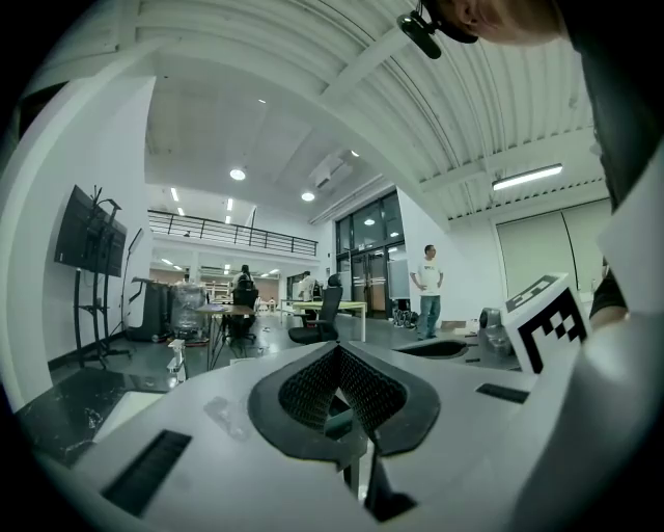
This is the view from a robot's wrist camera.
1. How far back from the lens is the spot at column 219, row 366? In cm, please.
About 147.4 cm
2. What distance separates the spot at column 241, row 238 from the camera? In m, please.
About 5.735 m
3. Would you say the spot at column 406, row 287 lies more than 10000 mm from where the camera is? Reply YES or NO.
NO
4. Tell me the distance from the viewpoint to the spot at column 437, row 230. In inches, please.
About 139.2 in
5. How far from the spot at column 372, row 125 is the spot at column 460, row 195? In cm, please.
About 219.2 cm
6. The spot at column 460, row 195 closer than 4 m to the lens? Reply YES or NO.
YES
